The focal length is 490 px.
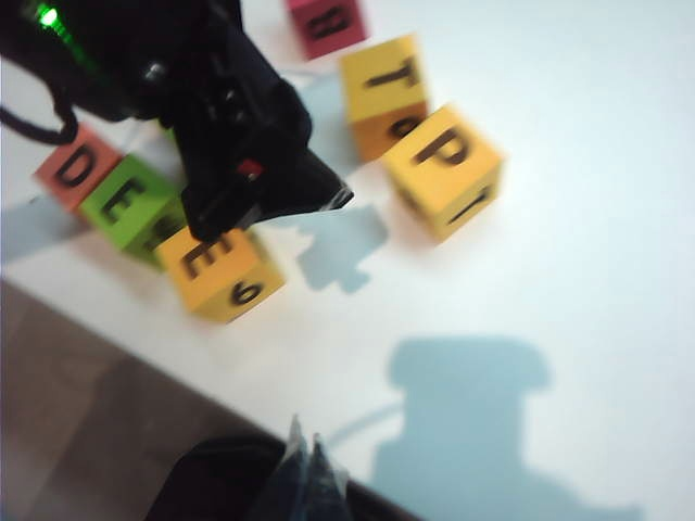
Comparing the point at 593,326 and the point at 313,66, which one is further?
the point at 313,66

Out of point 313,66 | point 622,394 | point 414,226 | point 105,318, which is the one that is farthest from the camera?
point 313,66

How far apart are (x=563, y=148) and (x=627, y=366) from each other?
0.455ft

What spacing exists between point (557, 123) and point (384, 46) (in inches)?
4.83

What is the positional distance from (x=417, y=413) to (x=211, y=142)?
202mm

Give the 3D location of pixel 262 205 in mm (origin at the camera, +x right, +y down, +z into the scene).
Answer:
(-36, -21, 196)

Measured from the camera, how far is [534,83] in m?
0.335

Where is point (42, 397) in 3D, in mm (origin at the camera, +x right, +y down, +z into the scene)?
(-785, 351, 1251)

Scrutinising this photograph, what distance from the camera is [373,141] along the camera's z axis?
32.4 cm

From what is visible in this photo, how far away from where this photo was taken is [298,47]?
1.281 feet

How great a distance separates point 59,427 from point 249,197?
132.1cm

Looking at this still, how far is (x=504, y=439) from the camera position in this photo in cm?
27.7

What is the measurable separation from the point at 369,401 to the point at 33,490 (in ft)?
4.155

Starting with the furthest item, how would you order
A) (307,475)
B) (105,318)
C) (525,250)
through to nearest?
(105,318) > (525,250) > (307,475)

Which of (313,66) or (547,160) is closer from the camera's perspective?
(547,160)

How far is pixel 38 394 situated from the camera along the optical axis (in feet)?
4.124

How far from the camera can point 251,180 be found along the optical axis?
0.552 feet

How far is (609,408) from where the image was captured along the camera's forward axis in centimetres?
27.0

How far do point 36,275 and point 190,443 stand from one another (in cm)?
86.4

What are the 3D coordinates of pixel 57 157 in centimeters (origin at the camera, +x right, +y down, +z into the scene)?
(-20.7, -7.0, 34.6)

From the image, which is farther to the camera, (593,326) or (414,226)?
(414,226)

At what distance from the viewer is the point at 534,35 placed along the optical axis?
345mm

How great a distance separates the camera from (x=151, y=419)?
1.170 m
